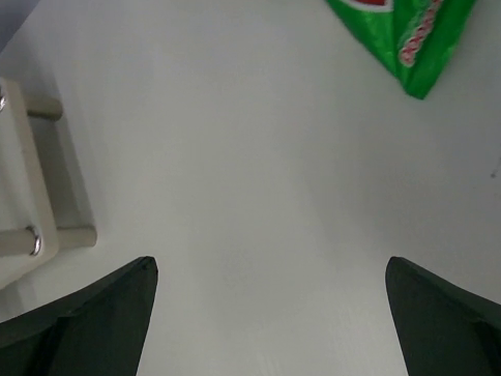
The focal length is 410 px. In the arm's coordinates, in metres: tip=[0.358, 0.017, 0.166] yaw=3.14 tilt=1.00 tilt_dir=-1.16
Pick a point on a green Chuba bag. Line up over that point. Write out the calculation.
Green Chuba bag: pixel (405, 7)
Where the gripper would land: (391, 243)
Error right in the image ≈ 0.025 m
Error up in the image ≈ 0.136 m
Image right, in the arm's axes = (cos(yaw), sin(yaw)) = (cos(3.14), sin(3.14)) = (-1.000, 0.002)
Image up, in the arm's axes = (-sin(yaw), cos(yaw)) = (-0.002, -1.000)
Move = error right × image right + error up × image up = 0.025 × (-1.000, 0.002) + 0.136 × (-0.002, -1.000) = (-0.025, -0.136) m
Goal = tip + move = (0.358, 0.017) + (-0.025, -0.136) = (0.333, -0.119) m
Length of the move = √((-0.025)² + (-0.136)²) = 0.138 m
Lined up to begin with (within 0.02 m)? 0.138 ≥ 0.02, so no
